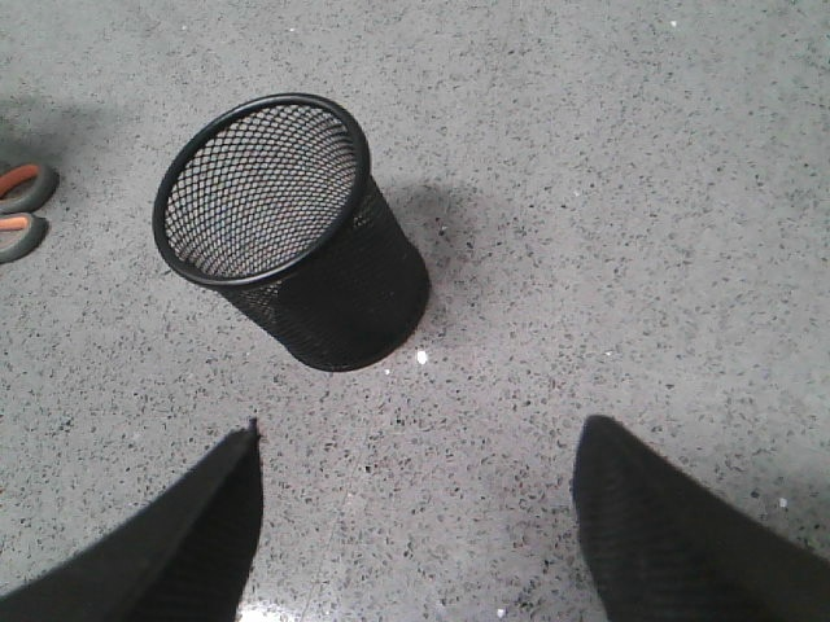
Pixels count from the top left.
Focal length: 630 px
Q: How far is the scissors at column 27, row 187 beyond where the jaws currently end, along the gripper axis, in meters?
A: approximately 0.34 m
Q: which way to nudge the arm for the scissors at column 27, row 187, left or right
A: left
